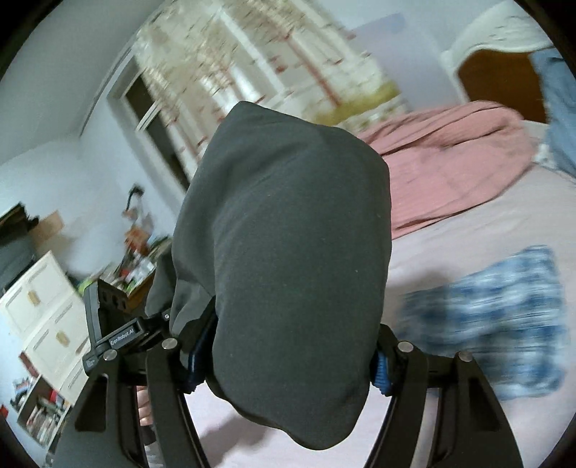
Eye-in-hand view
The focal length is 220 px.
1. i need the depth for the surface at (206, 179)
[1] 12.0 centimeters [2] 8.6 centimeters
1
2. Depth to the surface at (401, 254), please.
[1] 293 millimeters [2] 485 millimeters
2
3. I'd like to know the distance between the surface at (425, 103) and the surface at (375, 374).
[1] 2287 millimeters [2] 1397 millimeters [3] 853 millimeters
2
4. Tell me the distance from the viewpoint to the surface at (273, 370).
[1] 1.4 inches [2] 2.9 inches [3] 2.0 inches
2
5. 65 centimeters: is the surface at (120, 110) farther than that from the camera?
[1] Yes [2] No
1
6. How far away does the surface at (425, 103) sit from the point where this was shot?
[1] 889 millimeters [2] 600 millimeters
1
